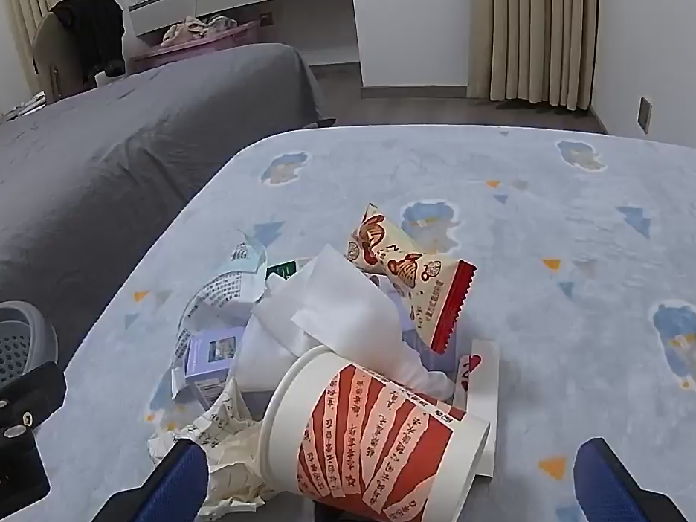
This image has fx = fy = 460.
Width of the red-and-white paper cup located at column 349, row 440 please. ~5.6 centimetres
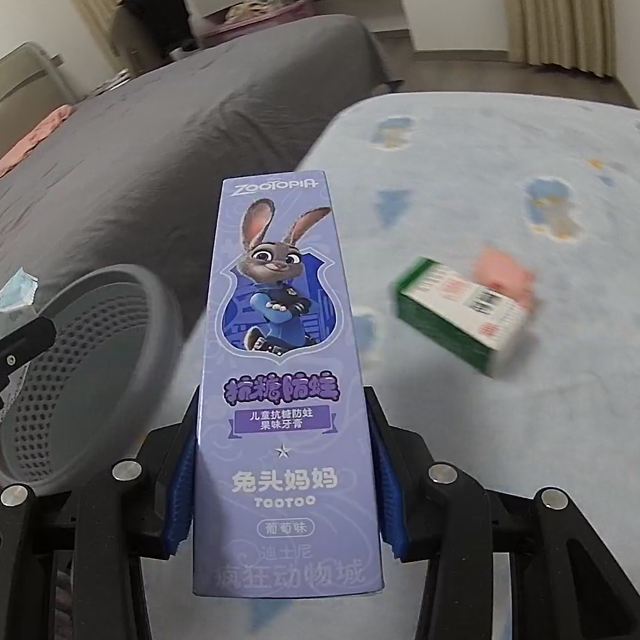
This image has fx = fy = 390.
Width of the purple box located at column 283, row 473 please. ~4.3 centimetres
